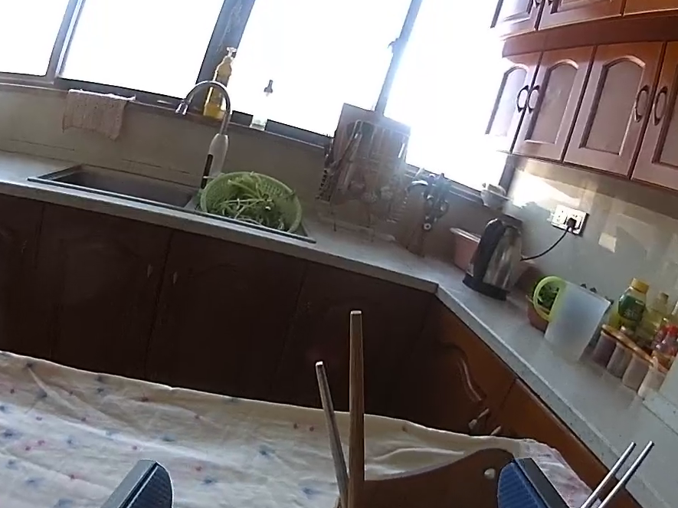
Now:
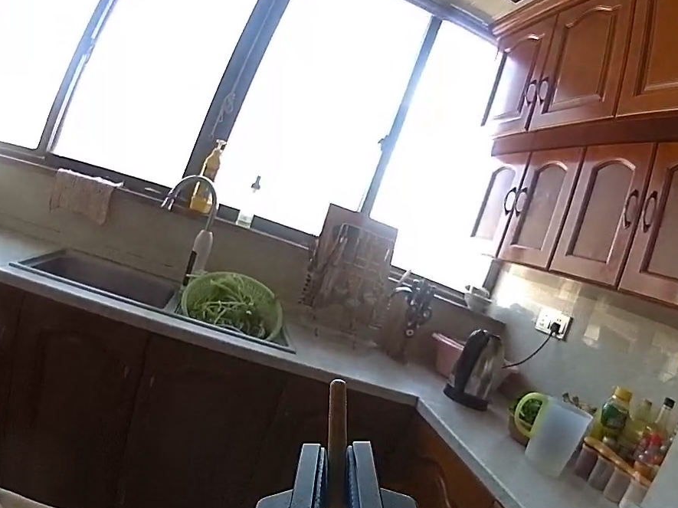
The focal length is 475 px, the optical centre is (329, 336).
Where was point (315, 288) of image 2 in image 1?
[332, 183]
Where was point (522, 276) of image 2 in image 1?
[537, 173]
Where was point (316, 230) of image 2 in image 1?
[330, 131]
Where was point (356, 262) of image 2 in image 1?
[372, 157]
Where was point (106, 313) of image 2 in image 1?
[127, 214]
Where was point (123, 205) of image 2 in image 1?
[137, 118]
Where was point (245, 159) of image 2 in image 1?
[256, 66]
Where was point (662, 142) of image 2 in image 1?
[670, 41]
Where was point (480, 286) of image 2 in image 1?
[496, 184]
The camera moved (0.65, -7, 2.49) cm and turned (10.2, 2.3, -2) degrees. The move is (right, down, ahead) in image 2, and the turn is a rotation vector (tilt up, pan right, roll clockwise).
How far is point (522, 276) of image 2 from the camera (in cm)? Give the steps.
Match in image 1: (537, 173)
Lens distortion: too large to triangulate
Estimated depth: about 185.9 cm
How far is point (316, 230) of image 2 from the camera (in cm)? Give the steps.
Match in image 1: (330, 131)
Lens distortion: too large to triangulate
Estimated depth: about 179.5 cm
